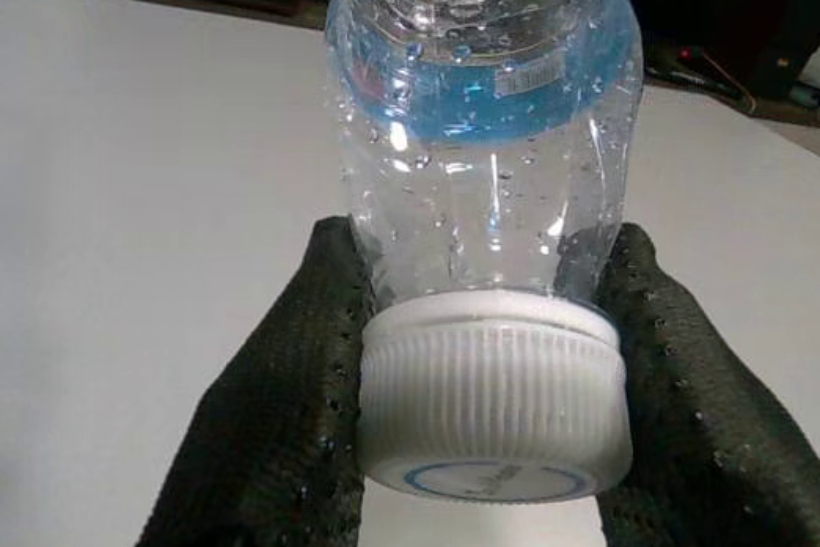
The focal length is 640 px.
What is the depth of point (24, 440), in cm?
17.8
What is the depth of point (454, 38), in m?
0.093
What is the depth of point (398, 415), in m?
0.066
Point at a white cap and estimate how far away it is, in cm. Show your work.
Pixel: (494, 398)
Endpoints: (360, 396), (625, 396)
Apparent span = 625 - 360 = 265 px
Real span ≈ 2.8 cm
Depth = focal length × real span / apparent span = 640 × 2.8 / 265 = 6.8 cm
